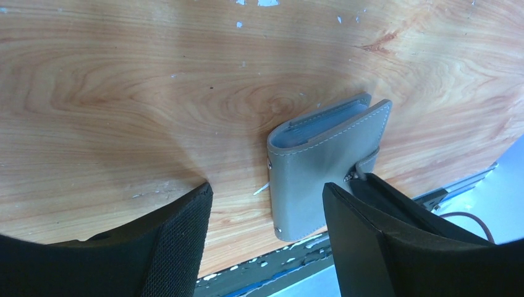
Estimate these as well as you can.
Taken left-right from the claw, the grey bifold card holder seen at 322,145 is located 0.030 meters to the right.
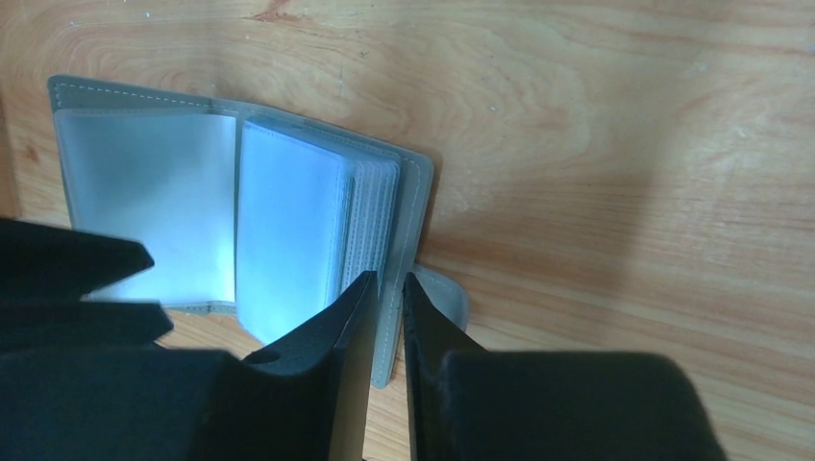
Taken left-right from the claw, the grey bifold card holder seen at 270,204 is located 0.046 meters to the left.
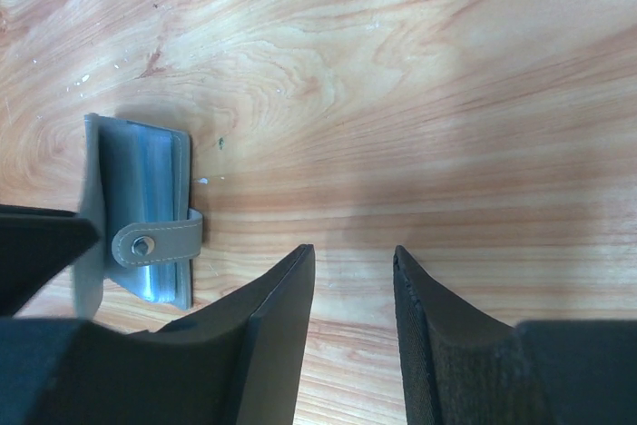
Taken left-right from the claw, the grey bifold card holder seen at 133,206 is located 0.116 meters to the left.
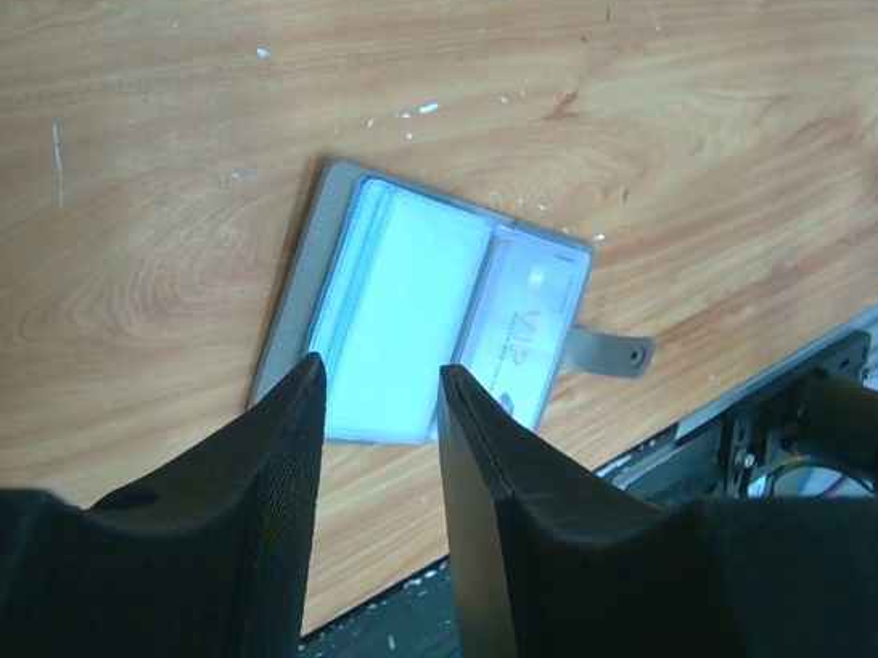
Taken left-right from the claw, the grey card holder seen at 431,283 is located 0.017 meters to the right.
